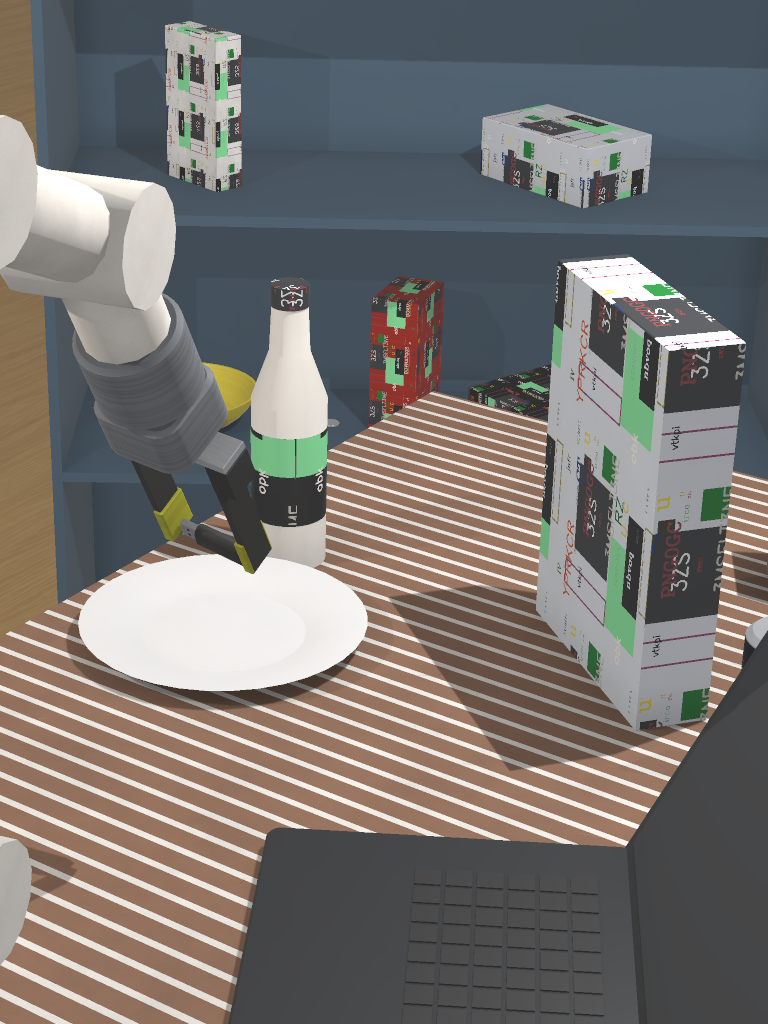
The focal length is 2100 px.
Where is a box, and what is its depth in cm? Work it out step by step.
Position in the image: (637, 485)
Edge pixels: (625, 718), (653, 273)
Apparent size = √((653 − 625)² + (718 − 273)²) = 446 px
Real size ≈ 31.2 cm
Distance from the camera = focal length × real size / apparent size = 2100 × 31.2 / 446 = 146.9 cm
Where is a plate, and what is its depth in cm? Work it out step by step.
Position in the image: (222, 623)
Edge pixels: (78, 622), (367, 622)
Apparent size = 367 − 78 = 289 px
Real size ≈ 21.4 cm
Distance from the camera = focal length × real size / apparent size = 2100 × 21.4 / 289 = 155.5 cm
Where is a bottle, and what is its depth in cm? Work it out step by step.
Position in the image: (290, 432)
Edge pixels: (289, 277), (289, 560)
Apparent size = 560 − 277 = 283 px
Real size ≈ 22.6 cm
Distance from the camera = focal length × real size / apparent size = 2100 × 22.6 / 283 = 167.7 cm
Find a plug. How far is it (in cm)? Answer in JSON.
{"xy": [211, 539], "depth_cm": 127.7}
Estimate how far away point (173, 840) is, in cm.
133.1
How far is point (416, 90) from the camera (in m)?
2.594
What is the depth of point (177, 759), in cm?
141.7
